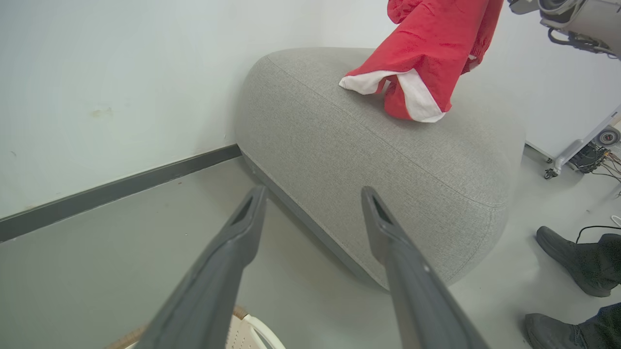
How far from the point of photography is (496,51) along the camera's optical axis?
1.126m

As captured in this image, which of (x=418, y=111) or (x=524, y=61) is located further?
(x=524, y=61)

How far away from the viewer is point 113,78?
361 mm

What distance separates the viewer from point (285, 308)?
449 millimetres

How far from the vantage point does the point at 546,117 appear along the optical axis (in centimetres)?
118.5

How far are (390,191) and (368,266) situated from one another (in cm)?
16.0

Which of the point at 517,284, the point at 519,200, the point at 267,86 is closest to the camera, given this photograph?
the point at 267,86

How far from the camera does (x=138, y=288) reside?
1.293 ft

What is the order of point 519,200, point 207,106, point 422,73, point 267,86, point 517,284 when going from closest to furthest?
point 422,73, point 267,86, point 207,106, point 517,284, point 519,200

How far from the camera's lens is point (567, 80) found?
106.0cm

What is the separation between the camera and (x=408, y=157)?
34.5 cm

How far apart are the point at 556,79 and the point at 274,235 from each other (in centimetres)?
154.2

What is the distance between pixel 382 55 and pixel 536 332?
28.04 inches

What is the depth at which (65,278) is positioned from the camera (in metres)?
0.366

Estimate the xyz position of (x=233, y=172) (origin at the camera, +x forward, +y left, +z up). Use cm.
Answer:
(65.5, 22.1, 3.1)

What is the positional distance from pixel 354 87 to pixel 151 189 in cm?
50.5

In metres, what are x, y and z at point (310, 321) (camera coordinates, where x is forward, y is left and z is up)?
(0.446, 0.002, -0.268)

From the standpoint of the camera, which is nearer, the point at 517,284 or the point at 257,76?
the point at 257,76

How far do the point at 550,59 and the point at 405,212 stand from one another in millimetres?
1391

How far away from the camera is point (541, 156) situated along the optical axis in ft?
4.293

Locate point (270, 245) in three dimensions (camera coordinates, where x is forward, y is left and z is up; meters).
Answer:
(0.532, 0.093, -0.143)

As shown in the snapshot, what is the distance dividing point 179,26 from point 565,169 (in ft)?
7.084
